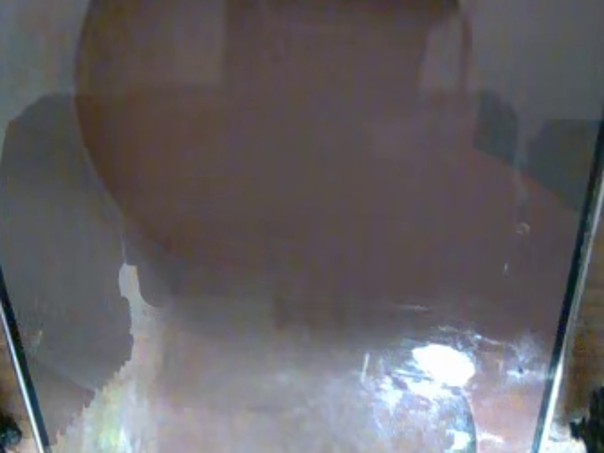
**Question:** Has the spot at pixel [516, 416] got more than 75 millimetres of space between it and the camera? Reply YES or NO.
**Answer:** YES

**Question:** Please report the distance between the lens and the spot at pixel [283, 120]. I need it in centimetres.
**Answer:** ~7.5 centimetres

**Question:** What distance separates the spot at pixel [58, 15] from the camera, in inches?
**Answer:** ~2.7 inches

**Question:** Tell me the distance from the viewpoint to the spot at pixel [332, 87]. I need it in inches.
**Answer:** ~2.9 inches

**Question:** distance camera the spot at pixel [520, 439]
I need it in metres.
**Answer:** ~0.098 metres

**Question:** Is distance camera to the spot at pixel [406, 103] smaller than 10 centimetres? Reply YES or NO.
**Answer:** YES

